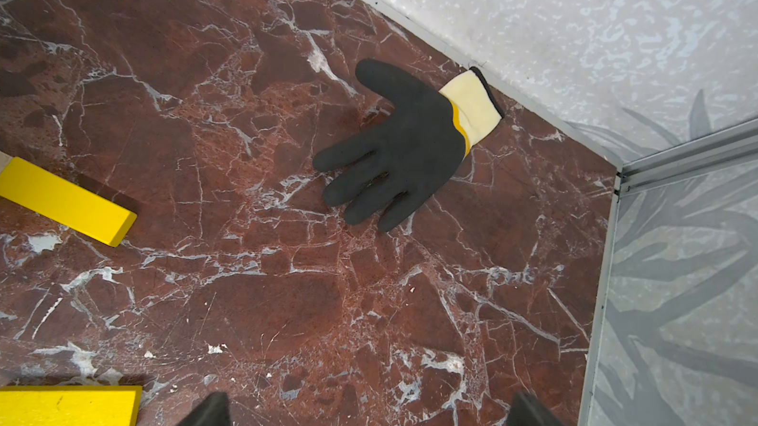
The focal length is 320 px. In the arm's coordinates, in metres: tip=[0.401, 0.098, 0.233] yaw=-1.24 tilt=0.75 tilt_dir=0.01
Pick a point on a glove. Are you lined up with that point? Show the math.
Glove: at (411, 152)
Going straight down, the gripper lands at: (301, 336)
Error right in the picture ≈ 0.104 m
Error up in the picture ≈ 0.177 m
Picture right, in the arm's axes = (cos(yaw), sin(yaw)) = (cos(-1.24), sin(-1.24)) = (0.325, -0.946)
Picture up, in the arm's axes = (-sin(yaw), cos(yaw)) = (0.946, 0.325)
Move = error right * picture right + error up * picture up = 0.104 * (0.325, -0.946) + 0.177 * (0.946, 0.325) = (0.201, -0.041) m
Target = tip + move = (0.401, 0.098) + (0.201, -0.041) = (0.602, 0.057) m
Distance to move = sqrt(0.201^2 + (-0.041)^2) = 0.205 m
Lined up (within 0.02 m)? 0.205 >= 0.02, so no
